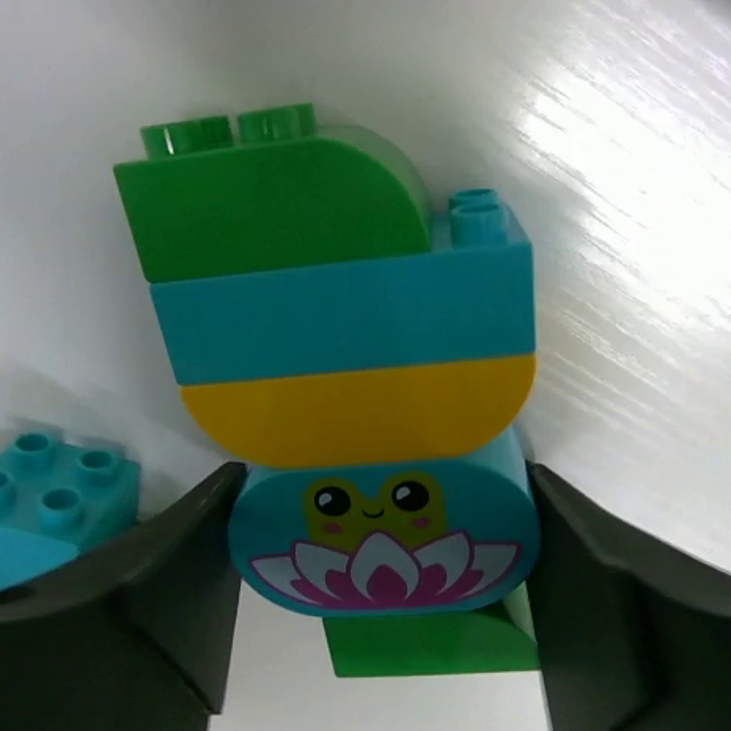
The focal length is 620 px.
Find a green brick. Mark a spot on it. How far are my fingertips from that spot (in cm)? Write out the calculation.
Where the fingertips would meet: pixel (383, 474), depth ≈ 14.9 cm
Green brick: pixel (294, 195), depth ≈ 9.1 cm
Ahead = object depth - fingertip depth = 9.1 - 14.9 = -5.8 cm
Right of the fingertips ≈ -1.2 cm
Down from the fingertips ≈ -4.9 cm
Total distance = √(ahead² + right² + down²) = √((-5.8)² + (-1.2)² + (-4.9)²) = 7.7 cm
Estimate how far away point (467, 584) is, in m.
0.121
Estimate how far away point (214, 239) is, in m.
0.094
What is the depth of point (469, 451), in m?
0.112
